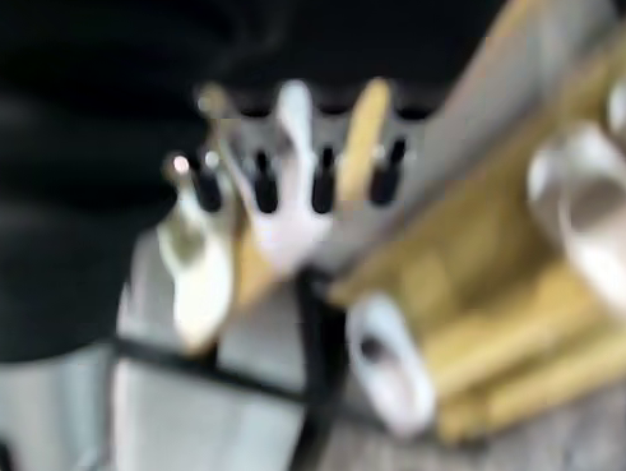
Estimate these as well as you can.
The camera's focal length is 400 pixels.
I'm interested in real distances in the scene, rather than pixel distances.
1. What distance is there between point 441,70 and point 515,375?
29.5 inches
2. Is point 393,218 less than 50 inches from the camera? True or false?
true
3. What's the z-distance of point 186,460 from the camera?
31.4 inches
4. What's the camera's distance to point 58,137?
3.6 inches
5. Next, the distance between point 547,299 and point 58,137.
22.9 inches
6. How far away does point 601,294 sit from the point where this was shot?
18.2 inches
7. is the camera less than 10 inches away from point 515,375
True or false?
false
